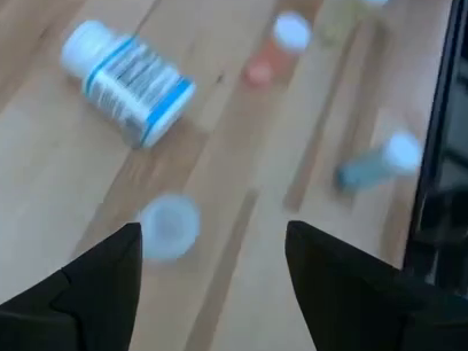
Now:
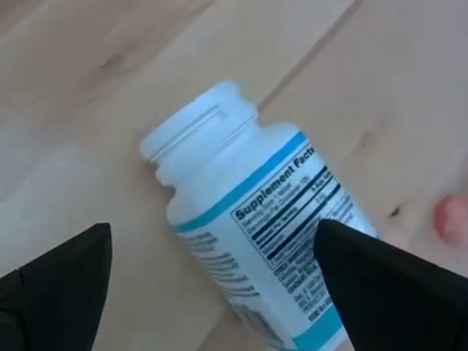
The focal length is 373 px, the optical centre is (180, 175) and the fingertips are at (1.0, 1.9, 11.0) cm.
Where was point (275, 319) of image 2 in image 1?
[135, 116]
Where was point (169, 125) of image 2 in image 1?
[69, 43]
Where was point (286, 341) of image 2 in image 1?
[143, 127]
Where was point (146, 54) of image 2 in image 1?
[61, 26]
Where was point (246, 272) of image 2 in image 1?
[120, 94]
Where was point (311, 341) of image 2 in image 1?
[159, 115]
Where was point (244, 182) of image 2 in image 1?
[111, 56]
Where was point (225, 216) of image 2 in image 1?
[104, 71]
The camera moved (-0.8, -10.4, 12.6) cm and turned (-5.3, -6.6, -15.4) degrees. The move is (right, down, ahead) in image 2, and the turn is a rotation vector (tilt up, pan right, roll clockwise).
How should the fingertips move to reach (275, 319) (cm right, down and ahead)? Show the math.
Same point in image 1: (135, 116)
Lens distortion: small
With the camera's turn undone = (135, 116) rotated by (5.3, 6.6, 15.4) degrees = (199, 76)
Shift in y = 76 − 319 = -243 px
Pixels from centre = 76 − 175 = -99 px
Depth = (focal length × move down − pixels from centre × move ahead) ÷ shift = (373 × (-10.4) − (-99) × 12.6) ÷ (-243) = (-3879.2 − (-1247.4)) ÷ (-243) = -2631.8 ÷ (-243) = 10.8 cm
Right of the camera = (x − centre x) × depth ÷ focal length = (275 − 180) × 10.8 ÷ 373 = 2.8 cm
Down from the camera = (y − centre y) × depth ÷ focal length = (319 − 175) × 10.8 ÷ 373 = 4.2 cm
Offset = (right, down, depth) − fingertips = (2.8, 4.2, 10.8) − (1.0, 1.9, 11.0) = (1.8, 2.3, -0.2) cm
Between the fingers? no
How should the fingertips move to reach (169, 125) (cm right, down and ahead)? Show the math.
Same point in image 1: (69, 43)
Lens distortion: small
With the camera's turn undone = (69, 43) rotated by (5.3, 6.6, 15.4) degrees = (154, -13)
Shift in y = -13 − 125 = -138 px
Pixels from centre = -13 − 175 = -188 px
Depth = (focal length × move down − pixels from centre × move ahead) ÷ shift = (373 × (-10.4) − (-188) × 12.6) ÷ (-138) = (-3879.2 − (-2368.8)) ÷ (-138) = -1510.4 ÷ (-138) = 10.9 cm
Right of the camera = (x − centre x) × depth ÷ focal length = (169 − 180) × 10.9 ÷ 373 = -0.3 cm
Down from the camera = (y − centre y) × depth ÷ focal length = (125 − 175) × 10.9 ÷ 373 = -1.5 cm
Offset = (right, down, depth) − fingertips = (-0.3, -1.5, 10.9) − (1.0, 1.9, 11.0) = (-1.3, -3.4, -0.1) cm
Between the fingers? no
